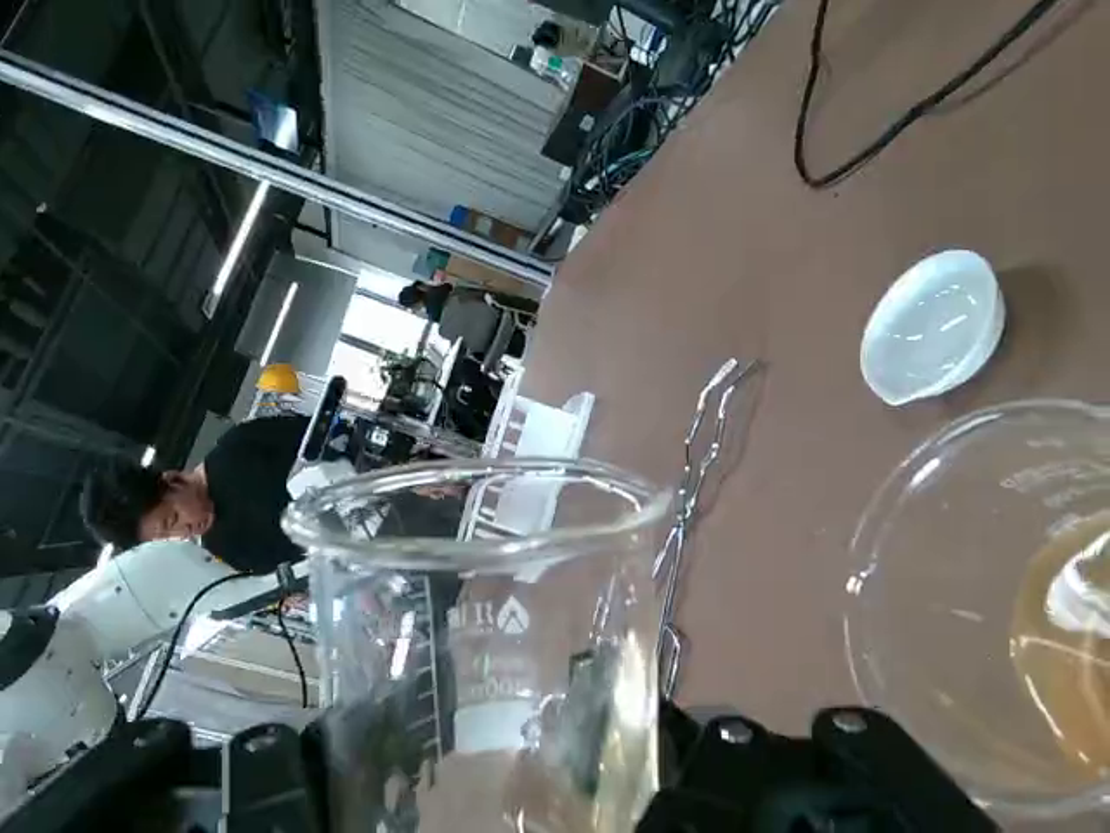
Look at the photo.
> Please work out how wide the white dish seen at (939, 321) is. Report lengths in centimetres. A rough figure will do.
6 cm
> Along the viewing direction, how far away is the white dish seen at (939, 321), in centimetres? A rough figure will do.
Roughly 28 cm.
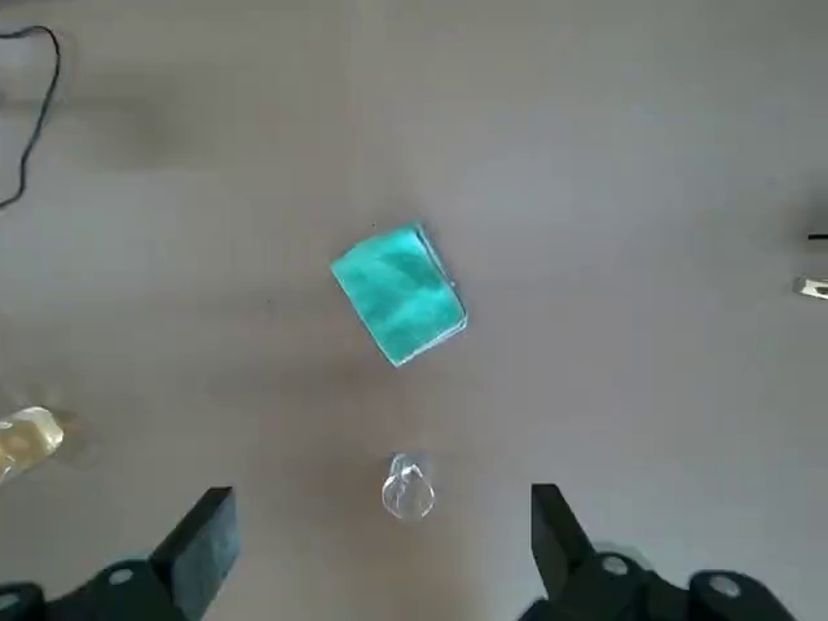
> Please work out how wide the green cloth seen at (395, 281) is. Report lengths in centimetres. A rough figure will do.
12 cm
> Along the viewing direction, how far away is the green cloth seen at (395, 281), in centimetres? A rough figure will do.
Roughly 59 cm.
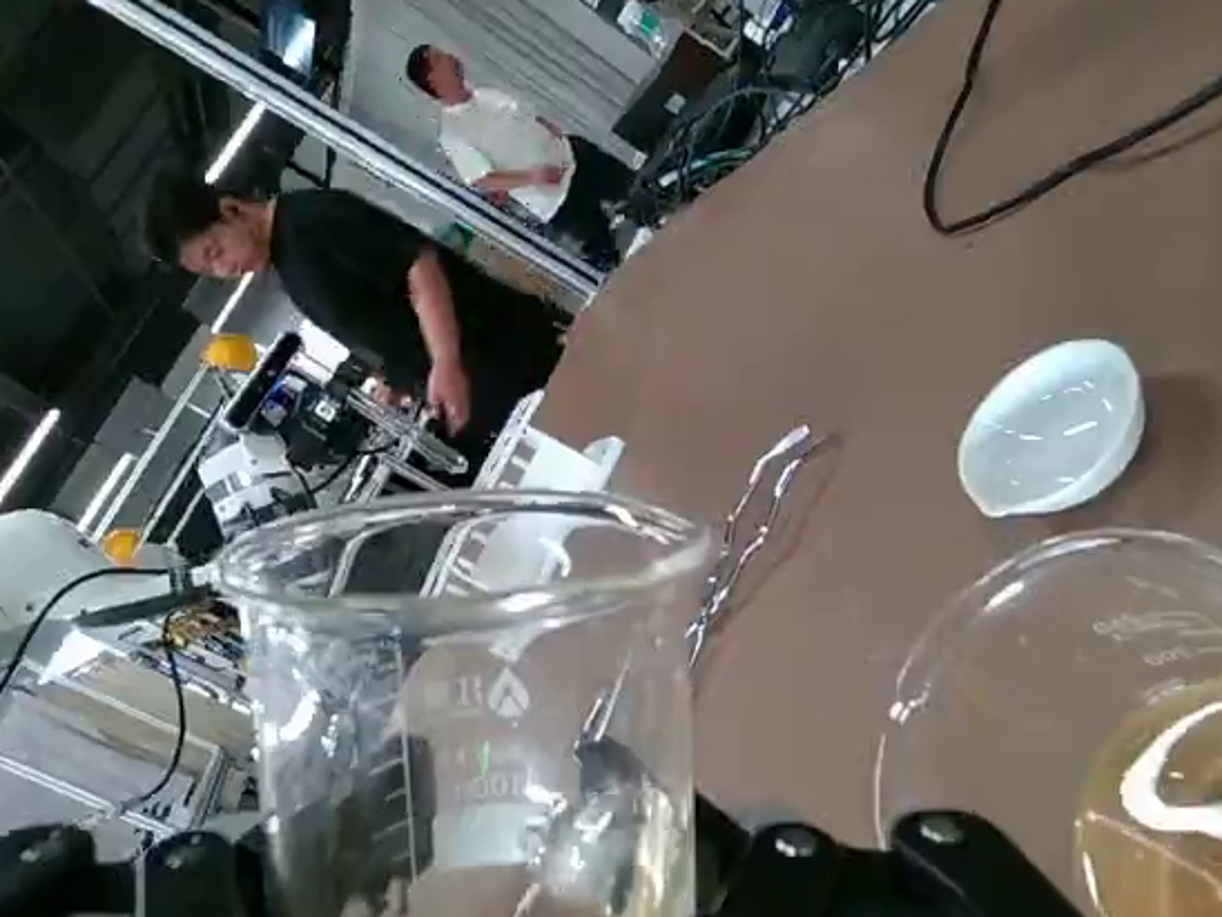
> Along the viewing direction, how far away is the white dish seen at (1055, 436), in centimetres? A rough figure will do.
Roughly 29 cm.
